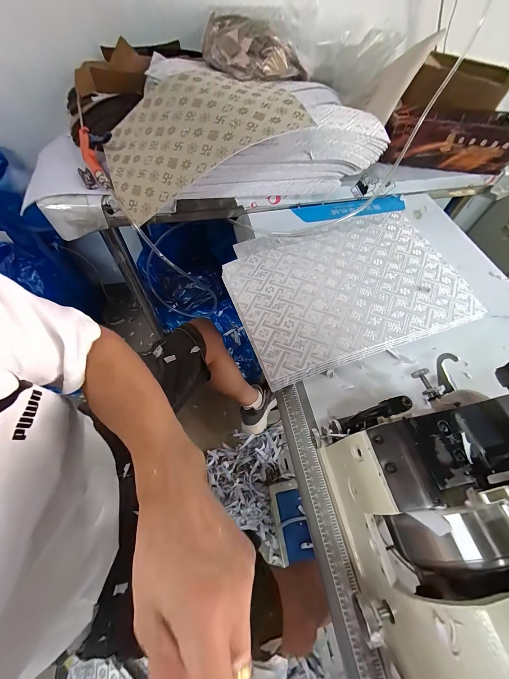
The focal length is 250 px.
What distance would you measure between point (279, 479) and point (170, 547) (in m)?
0.852

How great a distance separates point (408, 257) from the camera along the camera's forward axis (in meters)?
0.513

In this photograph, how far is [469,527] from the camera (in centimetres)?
19.7

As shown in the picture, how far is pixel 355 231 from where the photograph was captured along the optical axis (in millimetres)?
557

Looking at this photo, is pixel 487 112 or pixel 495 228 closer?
pixel 487 112

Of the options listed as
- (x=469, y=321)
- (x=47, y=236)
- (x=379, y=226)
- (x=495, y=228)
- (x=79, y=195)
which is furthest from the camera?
(x=495, y=228)

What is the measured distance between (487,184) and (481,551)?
34.09 inches

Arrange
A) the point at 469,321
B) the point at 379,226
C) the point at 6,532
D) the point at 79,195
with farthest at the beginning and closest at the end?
the point at 379,226 → the point at 79,195 → the point at 469,321 → the point at 6,532

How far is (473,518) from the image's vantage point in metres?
0.198

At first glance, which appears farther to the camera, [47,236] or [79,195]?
[47,236]

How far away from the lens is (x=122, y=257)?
2.238 feet

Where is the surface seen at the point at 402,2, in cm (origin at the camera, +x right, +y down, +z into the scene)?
(43.7, -99.8, 75.2)

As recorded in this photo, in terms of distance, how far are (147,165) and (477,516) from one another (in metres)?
0.681

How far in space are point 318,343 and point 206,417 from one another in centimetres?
81.5

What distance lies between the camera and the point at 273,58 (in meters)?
0.547

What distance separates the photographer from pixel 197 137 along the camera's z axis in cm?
47.3

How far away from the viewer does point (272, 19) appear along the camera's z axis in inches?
20.71

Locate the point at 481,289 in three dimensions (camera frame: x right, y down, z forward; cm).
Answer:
(44.5, -9.8, 49.8)

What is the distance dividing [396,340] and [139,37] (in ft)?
2.829

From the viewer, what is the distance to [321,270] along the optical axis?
1.630 ft

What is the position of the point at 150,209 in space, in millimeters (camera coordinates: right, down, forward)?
(-207, -257, 505)

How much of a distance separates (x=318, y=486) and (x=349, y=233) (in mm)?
487

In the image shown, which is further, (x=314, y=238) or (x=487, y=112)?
(x=487, y=112)
